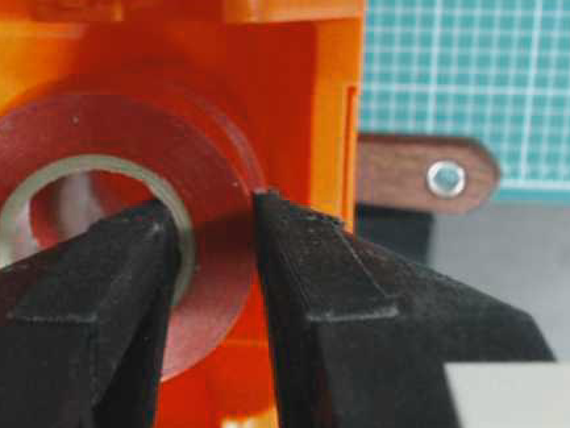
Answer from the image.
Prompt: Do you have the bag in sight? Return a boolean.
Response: False

